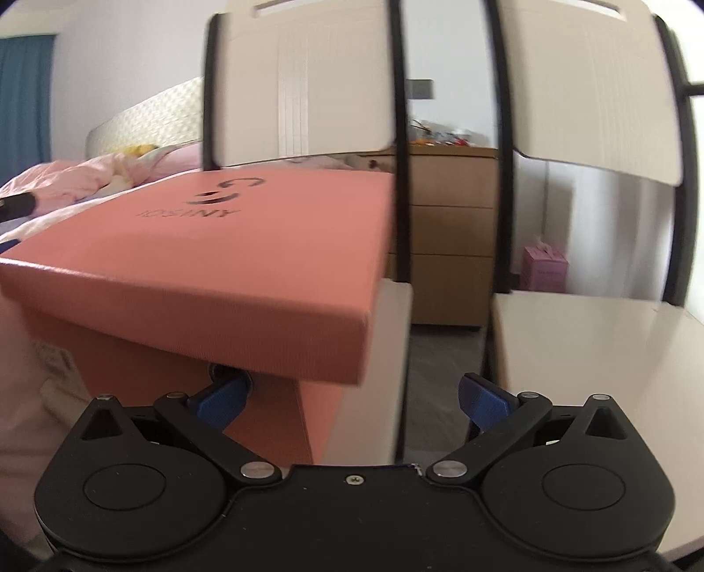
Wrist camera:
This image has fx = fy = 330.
Q: Point to a cream chair seat.
A: column 379, row 352
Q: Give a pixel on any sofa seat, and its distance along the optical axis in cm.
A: I can't spot any sofa seat.
